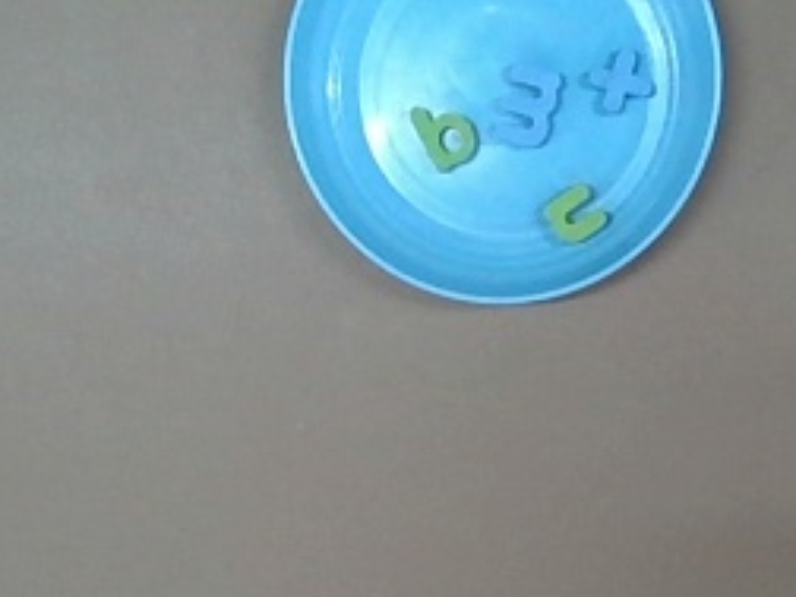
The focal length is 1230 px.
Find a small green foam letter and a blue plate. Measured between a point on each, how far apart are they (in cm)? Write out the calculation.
Small green foam letter: at (446, 134), depth ≈ 57.7 cm
Blue plate: at (503, 71), depth ≈ 57.3 cm
Gap across the image ≈ 3.9 cm
Depth gap = 57.7 − 57.3 = 0.4 cm
Distance = √(gap across the image² + depth gap²) = √(3.9² + 0.4²) = 3.9 cm
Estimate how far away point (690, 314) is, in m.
0.595
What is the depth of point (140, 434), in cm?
61.8
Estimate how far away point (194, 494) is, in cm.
62.3
